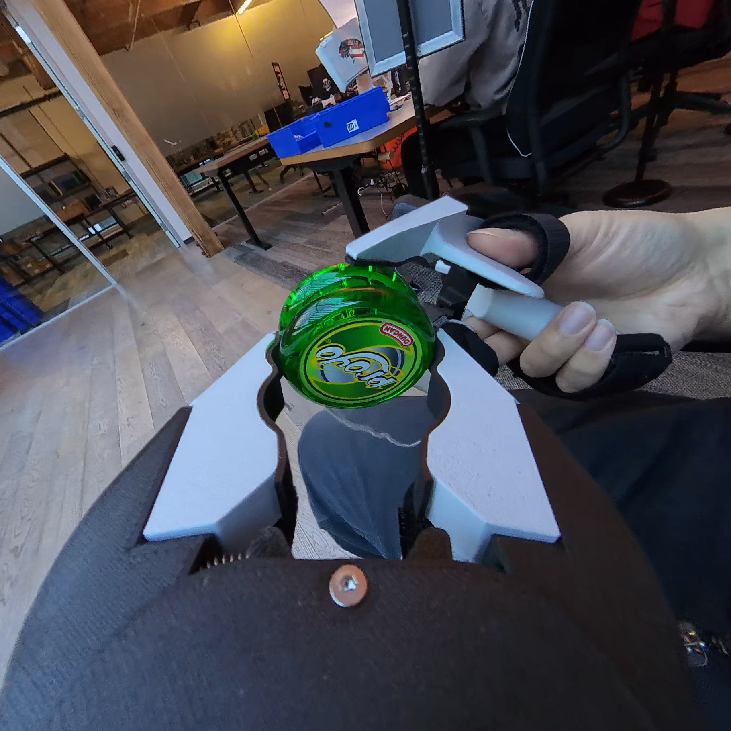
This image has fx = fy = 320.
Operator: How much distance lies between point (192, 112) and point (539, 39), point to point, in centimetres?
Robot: roughly 448.3 cm
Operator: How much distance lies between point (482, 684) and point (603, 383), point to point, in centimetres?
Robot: roughly 15.6 cm
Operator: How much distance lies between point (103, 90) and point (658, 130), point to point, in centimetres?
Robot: roughly 379.2 cm
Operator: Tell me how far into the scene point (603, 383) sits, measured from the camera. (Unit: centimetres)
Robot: roughly 15.8 cm
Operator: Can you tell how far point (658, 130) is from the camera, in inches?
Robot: roughly 71.0 in
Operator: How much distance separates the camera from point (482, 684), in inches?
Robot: roughly 1.7 in
